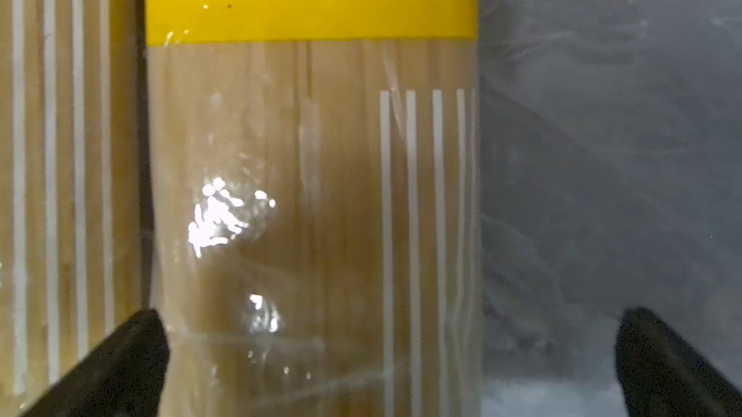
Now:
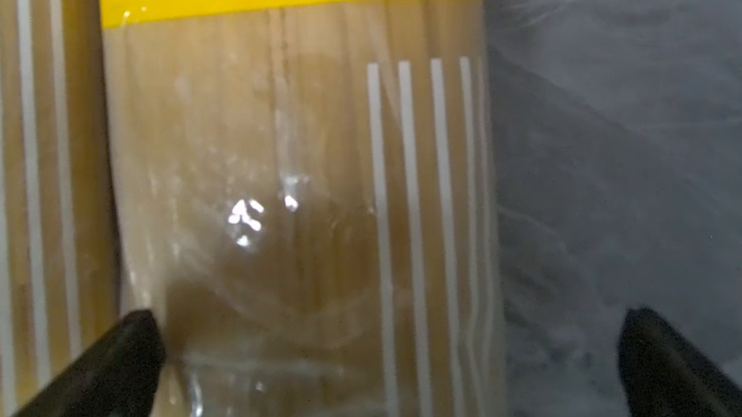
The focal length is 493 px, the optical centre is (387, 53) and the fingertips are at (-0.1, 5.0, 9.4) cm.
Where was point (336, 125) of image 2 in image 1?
[350, 141]
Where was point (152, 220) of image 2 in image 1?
[183, 212]
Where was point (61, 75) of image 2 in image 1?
[106, 83]
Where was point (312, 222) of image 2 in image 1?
[325, 220]
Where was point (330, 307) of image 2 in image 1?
[337, 290]
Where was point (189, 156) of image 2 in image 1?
[221, 160]
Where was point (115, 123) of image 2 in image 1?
[154, 127]
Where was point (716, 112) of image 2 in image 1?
[666, 142]
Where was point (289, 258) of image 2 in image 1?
[304, 248]
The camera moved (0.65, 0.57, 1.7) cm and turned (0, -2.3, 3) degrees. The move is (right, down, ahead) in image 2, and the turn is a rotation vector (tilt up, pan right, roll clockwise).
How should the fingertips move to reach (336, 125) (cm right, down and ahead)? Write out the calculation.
Same point in image 1: (350, 141)
Lens distortion: small
Without the rotation = (350, 141) rotated by (0, 2.3, -3) degrees = (374, 142)
Parallax in x = 374 - 336 = 38 px
Pixels from centre = 374 - 387 = -13 px
Depth = (focal length * move right - pixels from centre * move ahead) / parallax = (493 * 0.65 - (-13) * 1.7) / 38 = (320.45 - (-22.1)) / 38 = 342.55 / 38 = 9.0 cm
Right of the camera = (x - centre x) * depth / focal length = (336 - 387) * 9.0 / 493 = -0.9 cm
Down from the camera = (y - centre y) * depth / focal length = (125 - 53) * 9.0 / 493 = 1.3 cm
From the fingertips = (right, down, depth) - fingertips = (-0.9, 1.3, 9.0) - (-0.1, 5.0, 9.4) = (-0.8, -3.7, -0.4) cm
Would the fingertips close on that exact spot? no
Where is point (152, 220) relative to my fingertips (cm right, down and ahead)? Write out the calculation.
Same point in image 1: (183, 212)
Lens distortion: small
Without the rotation = (183, 212) rotated by (0, 2.3, -3) degrees = (214, 219)
Parallax in x = 214 - 152 = 62 px
Pixels from centre = 214 - 387 = -173 px
Depth = (focal length * move right - pixels from centre * move ahead) / parallax = (493 * 0.65 - (-173) * 1.7) / 62 = (320.45 - (-294.1)) / 62 = 614.55 / 62 = 9.9 cm
Right of the camera: about -4.8 cm
Down from the camera: about 3.2 cm
From the fingertips = (right, down, depth) - fingertips = (-4.8, 3.2, 9.9) - (-0.1, 5.0, 9.4) = (-4.7, -1.8, 0.5) cm
Would the fingertips close on that exact spot? maybe
